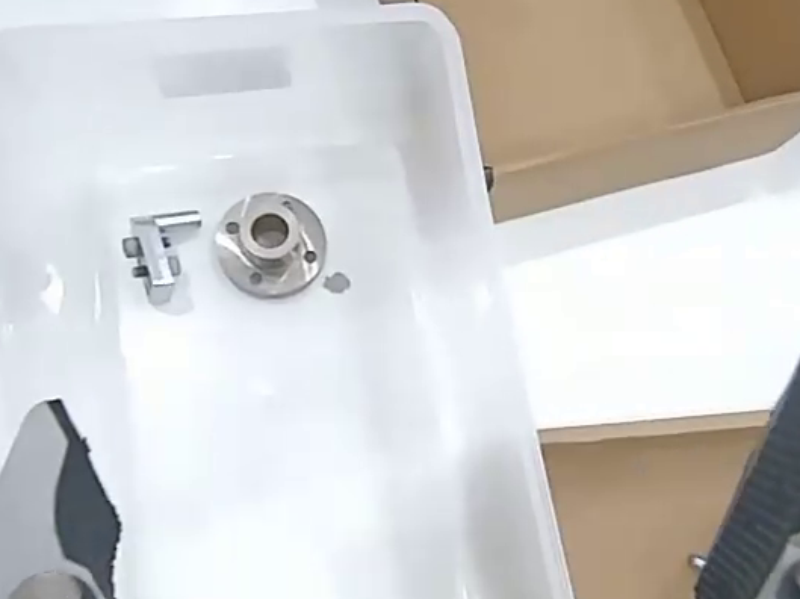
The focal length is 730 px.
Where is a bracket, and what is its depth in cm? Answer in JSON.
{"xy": [153, 254], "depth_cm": 36.0}
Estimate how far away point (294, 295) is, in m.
0.38
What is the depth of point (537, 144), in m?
0.42
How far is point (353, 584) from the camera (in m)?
0.35
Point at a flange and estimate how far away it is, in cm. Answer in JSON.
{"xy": [269, 239], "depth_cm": 38.1}
